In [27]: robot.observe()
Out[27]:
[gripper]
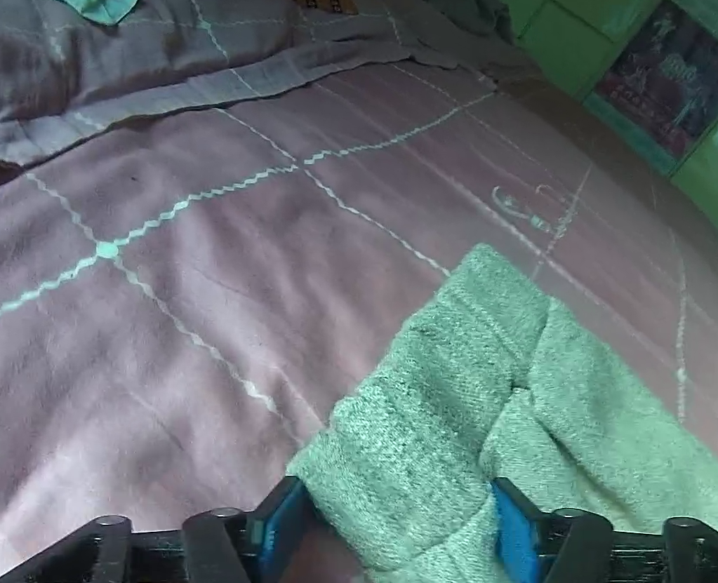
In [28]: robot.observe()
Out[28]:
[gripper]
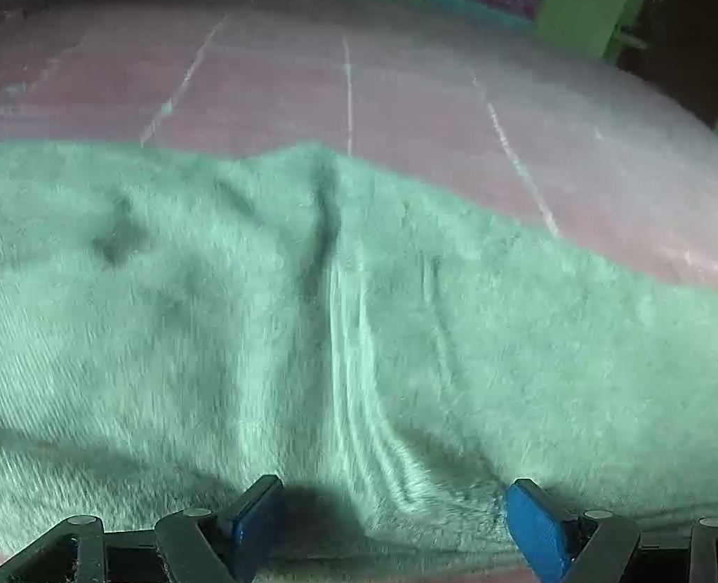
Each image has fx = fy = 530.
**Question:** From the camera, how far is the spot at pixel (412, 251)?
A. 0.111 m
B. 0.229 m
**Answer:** B. 0.229 m

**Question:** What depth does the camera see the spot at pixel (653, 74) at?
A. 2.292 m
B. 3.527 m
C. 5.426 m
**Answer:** A. 2.292 m

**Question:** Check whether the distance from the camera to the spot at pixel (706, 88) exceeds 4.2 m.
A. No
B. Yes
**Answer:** A. No

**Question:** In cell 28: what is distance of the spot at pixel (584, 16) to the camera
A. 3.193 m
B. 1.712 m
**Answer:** B. 1.712 m

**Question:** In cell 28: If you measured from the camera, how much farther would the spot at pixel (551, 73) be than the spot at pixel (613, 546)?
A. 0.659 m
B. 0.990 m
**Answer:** A. 0.659 m

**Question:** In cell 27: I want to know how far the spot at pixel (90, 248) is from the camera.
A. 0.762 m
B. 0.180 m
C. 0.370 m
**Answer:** B. 0.180 m

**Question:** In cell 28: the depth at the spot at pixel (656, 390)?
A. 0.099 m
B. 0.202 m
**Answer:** B. 0.202 m

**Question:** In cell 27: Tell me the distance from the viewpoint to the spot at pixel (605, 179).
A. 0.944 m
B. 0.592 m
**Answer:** B. 0.592 m

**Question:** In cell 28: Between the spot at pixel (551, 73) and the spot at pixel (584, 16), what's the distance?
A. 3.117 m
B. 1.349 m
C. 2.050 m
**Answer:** B. 1.349 m

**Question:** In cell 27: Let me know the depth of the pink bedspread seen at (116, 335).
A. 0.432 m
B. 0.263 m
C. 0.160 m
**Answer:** C. 0.160 m

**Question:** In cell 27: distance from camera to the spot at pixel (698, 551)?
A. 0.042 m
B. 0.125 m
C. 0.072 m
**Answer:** C. 0.072 m

